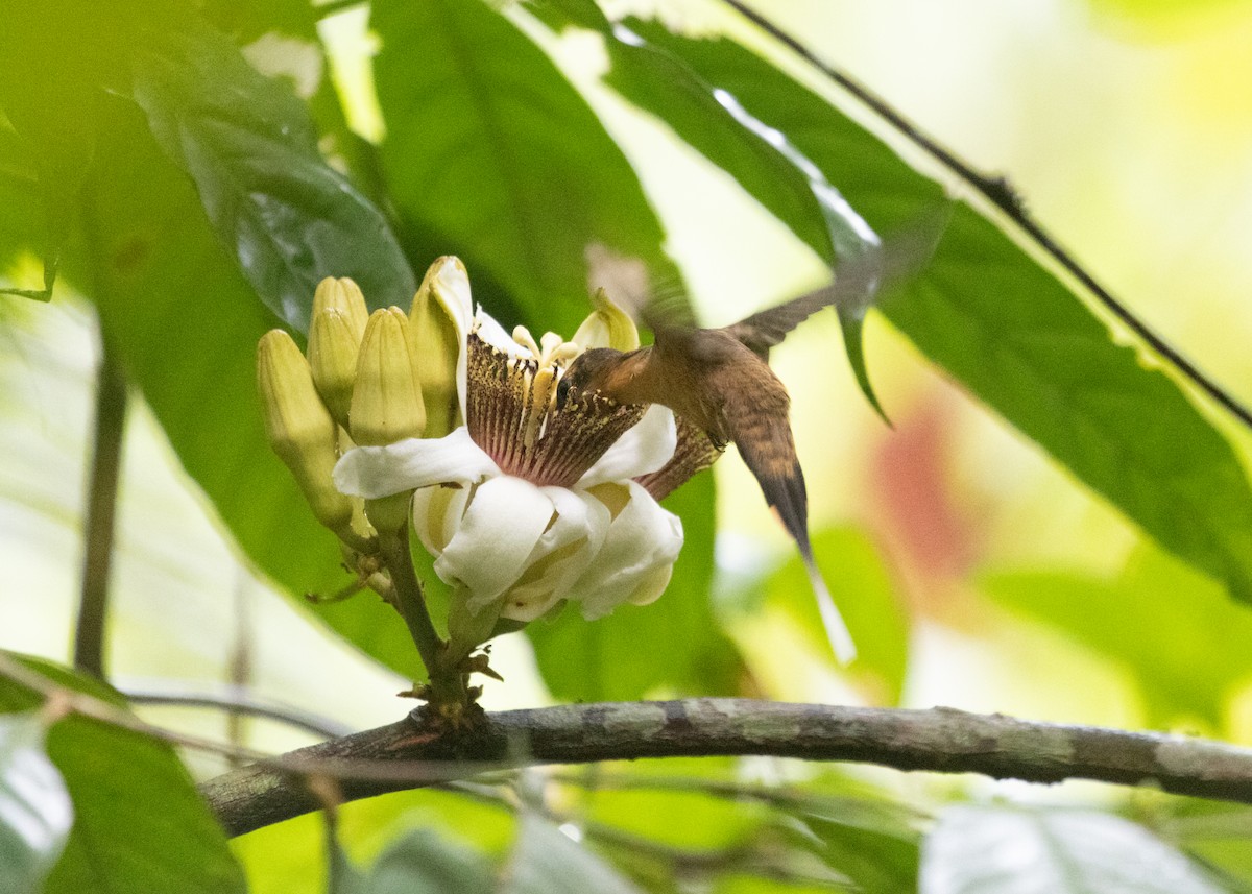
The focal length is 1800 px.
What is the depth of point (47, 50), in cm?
40.2
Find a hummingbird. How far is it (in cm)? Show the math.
Position in the image: (749, 386)
Endpoints: (715, 442), (944, 217)
Span in the image = √((944 − 715)² + (442 − 217)²) = 321 px
True span ≈ 8.2 cm
Depth = focal length × true span ÷ span in the image = 1800 × 8.2 ÷ 321 = 46.0 cm
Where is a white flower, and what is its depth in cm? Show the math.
Position in the image: (533, 476)
Endpoints: (428, 281), (653, 596)
Span in the image = √((653 − 428)² + (596 − 281)²) = 387 px
True span ≈ 9.0 cm
Depth = focal length × true span ÷ span in the image = 1800 × 9.0 ÷ 387 = 41.9 cm
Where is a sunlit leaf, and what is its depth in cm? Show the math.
Position in the image: (212, 370)
Endpoints: (106, 120), (402, 671)
Span in the image = √((402 − 106)² + (671 − 120)²) = 625 px
True span ≈ 17.6 cm
Depth = focal length × true span ÷ span in the image = 1800 × 17.6 ÷ 625 = 50.7 cm
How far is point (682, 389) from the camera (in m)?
0.455
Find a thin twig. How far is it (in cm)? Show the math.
Position in the image: (101, 513)
Endpoints: (87, 671), (101, 331)
Span in the image = √((101 − 87)² + (671 − 331)²) = 340 px
True span ≈ 9.9 cm
Depth = focal length × true span ÷ span in the image = 1800 × 9.9 ÷ 340 = 52.4 cm
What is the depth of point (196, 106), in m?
0.438
